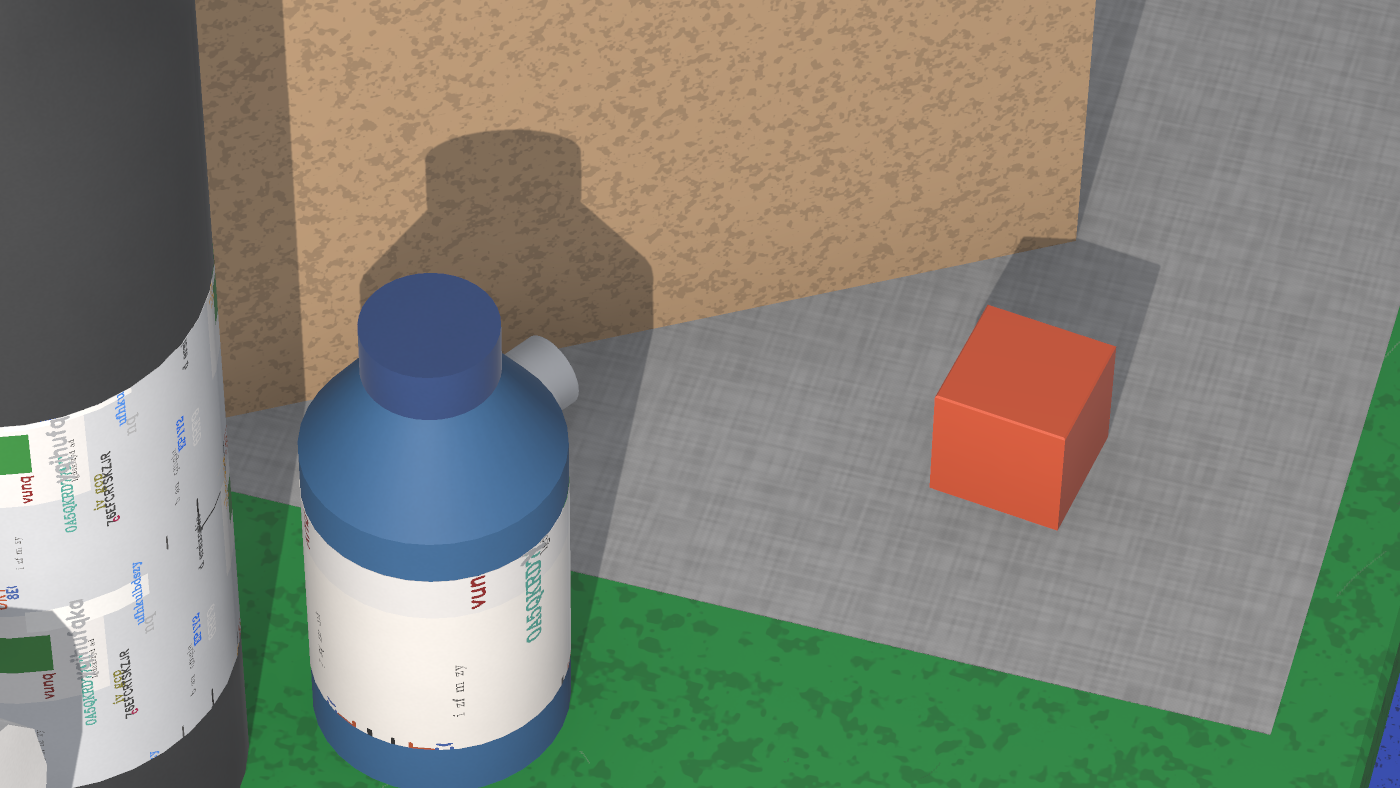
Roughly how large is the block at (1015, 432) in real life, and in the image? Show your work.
Real size ≈ 4.4 cm
Edge pixels: (991, 508), (1051, 326)
Size in pixels = √((1051 − 991)² + (508 − 326)²) = 192 px
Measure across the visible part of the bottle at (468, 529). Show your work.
Real size ≈ 5.7 cm
Edge pixels: (303, 534), (569, 527)
Size in pixels = √((569 − 303)² + (534 − 527)²) = 266 px
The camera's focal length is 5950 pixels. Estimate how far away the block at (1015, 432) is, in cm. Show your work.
Distance from the camera = focal length × real size ÷ size in pixels = 5950 × 4.4 ÷ 192 = 136.4 cm
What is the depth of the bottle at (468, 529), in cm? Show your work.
Distance from the camera = focal length × real size ÷ size in pixels = 5950 × 5.7 ÷ 266 = 127.5 cm
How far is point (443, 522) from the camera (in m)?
1.246
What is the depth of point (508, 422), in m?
1.250
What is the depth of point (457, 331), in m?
1.239
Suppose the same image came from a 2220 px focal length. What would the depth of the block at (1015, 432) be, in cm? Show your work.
Distance from the camera = focal length × real size ÷ size in pixels = 2220 × 4.4 ÷ 192 = 50.9 cm
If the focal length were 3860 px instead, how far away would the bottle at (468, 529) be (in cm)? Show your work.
Distance from the camera = focal length × real size ÷ size in pixels = 3860 × 5.7 ÷ 266 = 82.7 cm
